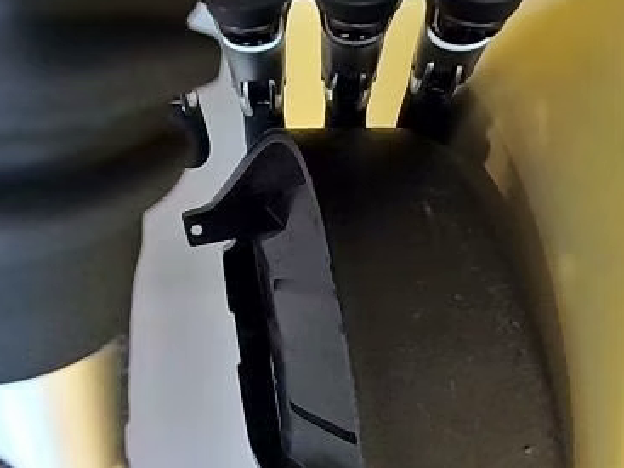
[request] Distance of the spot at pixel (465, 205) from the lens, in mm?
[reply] 123 mm.
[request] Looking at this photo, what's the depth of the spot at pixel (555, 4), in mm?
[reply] 115 mm.
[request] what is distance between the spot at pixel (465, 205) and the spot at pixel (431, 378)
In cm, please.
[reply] 4.2 cm.
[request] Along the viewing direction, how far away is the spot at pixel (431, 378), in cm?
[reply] 10.3 cm.
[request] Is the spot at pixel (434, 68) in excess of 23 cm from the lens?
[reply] Nope.
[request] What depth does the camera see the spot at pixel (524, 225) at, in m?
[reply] 0.132 m.
